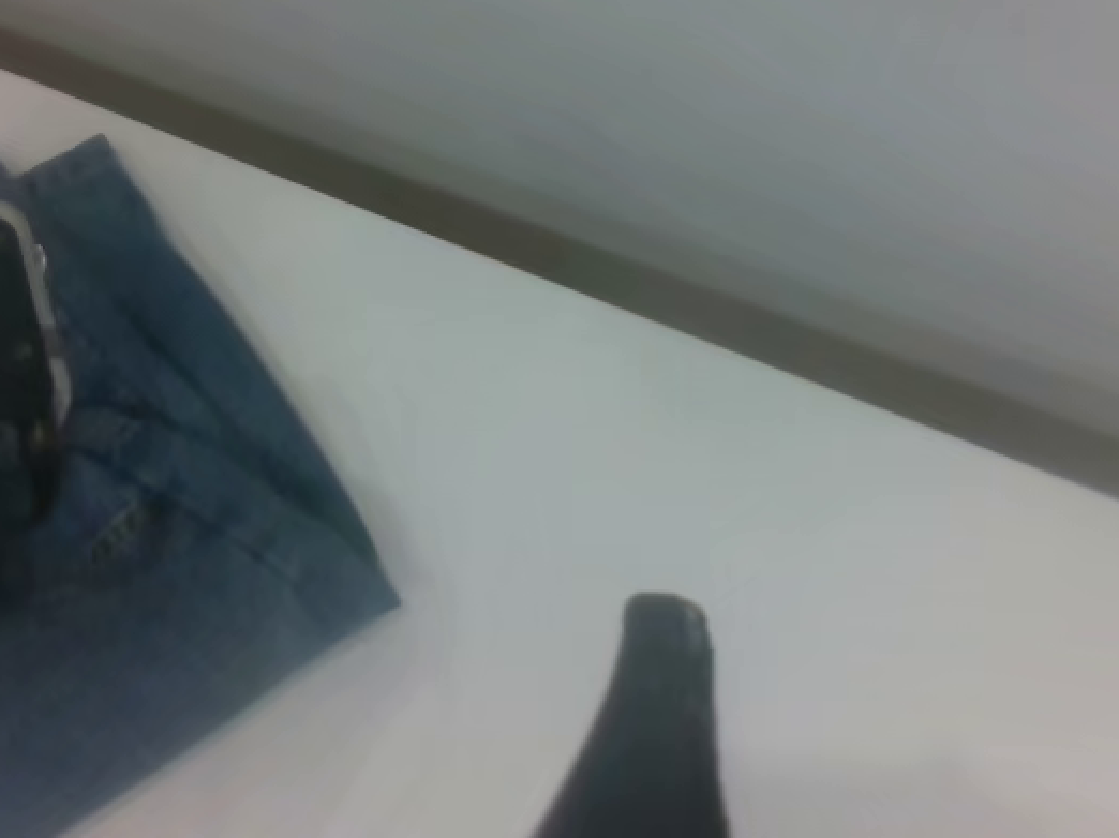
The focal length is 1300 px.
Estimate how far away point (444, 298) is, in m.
0.614
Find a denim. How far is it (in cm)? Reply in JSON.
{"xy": [202, 558], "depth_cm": 54.0}
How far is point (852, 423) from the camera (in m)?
0.584
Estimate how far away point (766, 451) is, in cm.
57.9
